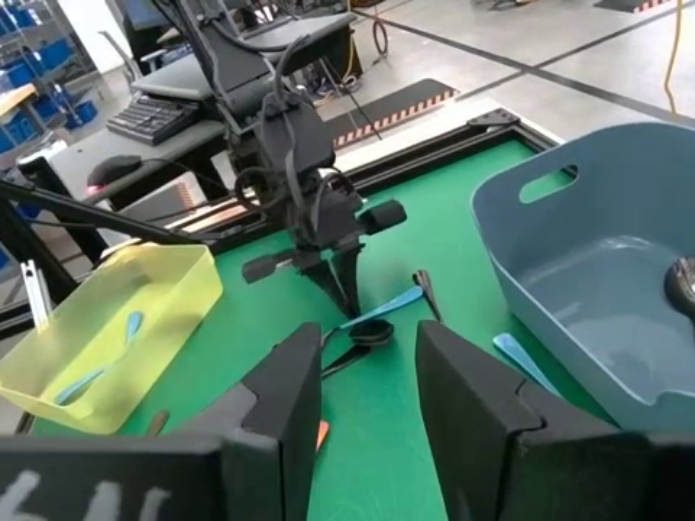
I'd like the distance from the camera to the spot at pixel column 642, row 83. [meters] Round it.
Estimated at 2.53 meters.
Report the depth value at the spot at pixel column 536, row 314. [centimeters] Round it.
38 centimeters.
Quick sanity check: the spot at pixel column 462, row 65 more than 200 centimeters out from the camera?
Yes
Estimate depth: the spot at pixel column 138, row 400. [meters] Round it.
About 0.50 meters from the camera.
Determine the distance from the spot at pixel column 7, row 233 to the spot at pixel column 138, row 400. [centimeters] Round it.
About 33 centimeters apart.
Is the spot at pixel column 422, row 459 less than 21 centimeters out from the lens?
No
